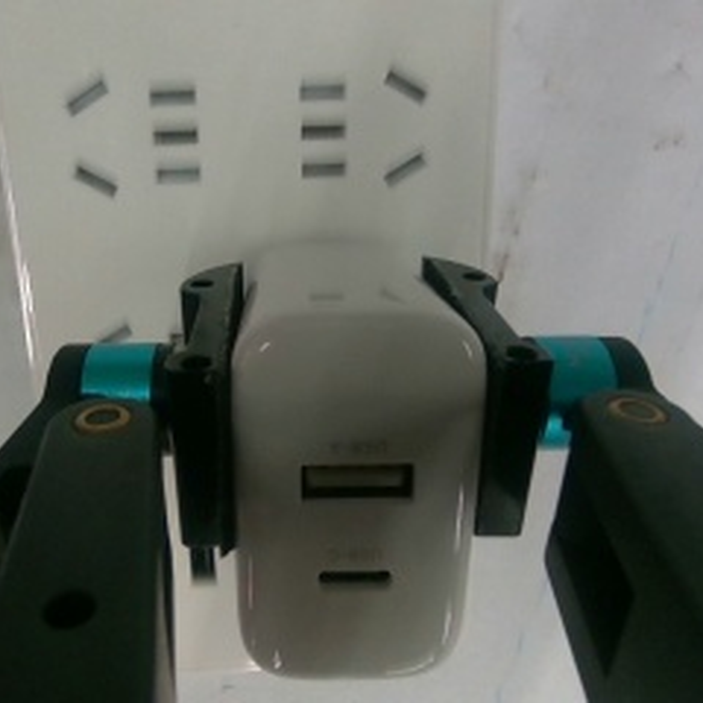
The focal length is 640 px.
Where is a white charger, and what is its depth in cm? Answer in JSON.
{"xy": [355, 367], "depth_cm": 8.1}
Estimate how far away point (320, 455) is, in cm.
8.4
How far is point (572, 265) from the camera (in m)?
0.147
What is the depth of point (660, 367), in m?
0.155
